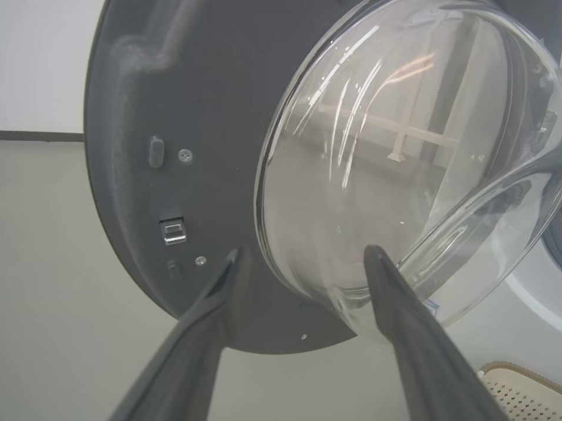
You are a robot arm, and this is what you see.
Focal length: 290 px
In three-dimensional space, how far apart are the spot at x=480, y=327 and the spot at x=531, y=309 (millimetres)? 106 millimetres
In three-dimensional space, how far apart are the spot at x=277, y=403 and the spot at x=524, y=347 (millimetres)? 446 millimetres
In three-dimensional space, how far apart are the spot at x=543, y=280 and the spot at x=502, y=392 (millimetres)? 211 millimetres
